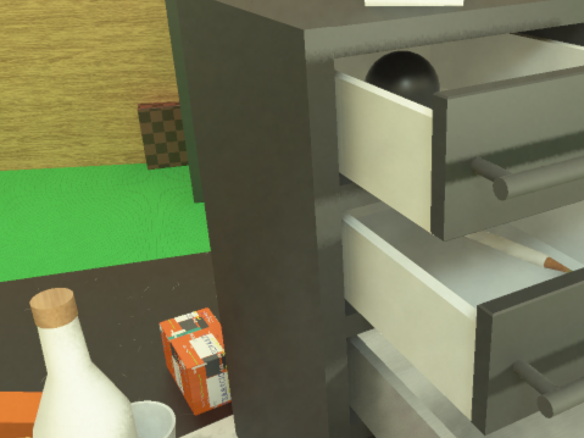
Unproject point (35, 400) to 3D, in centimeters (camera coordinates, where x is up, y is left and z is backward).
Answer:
(-21.6, 30.2, -84.6)

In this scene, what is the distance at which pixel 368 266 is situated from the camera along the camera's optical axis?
43.5 centimetres

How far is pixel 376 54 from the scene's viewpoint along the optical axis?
592 millimetres

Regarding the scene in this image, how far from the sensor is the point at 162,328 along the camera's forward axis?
89.6 cm

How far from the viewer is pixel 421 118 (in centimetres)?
33.8

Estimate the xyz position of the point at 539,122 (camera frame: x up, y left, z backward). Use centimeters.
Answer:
(4.9, -12.7, -33.9)

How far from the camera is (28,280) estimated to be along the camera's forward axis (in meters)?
1.192

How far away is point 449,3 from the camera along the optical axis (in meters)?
0.429

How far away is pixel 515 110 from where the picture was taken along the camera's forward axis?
1.080 feet

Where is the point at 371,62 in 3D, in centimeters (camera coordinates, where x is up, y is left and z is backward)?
(13.7, -7.0, -59.3)

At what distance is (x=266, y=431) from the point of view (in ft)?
2.192

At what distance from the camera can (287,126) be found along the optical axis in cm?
43.1
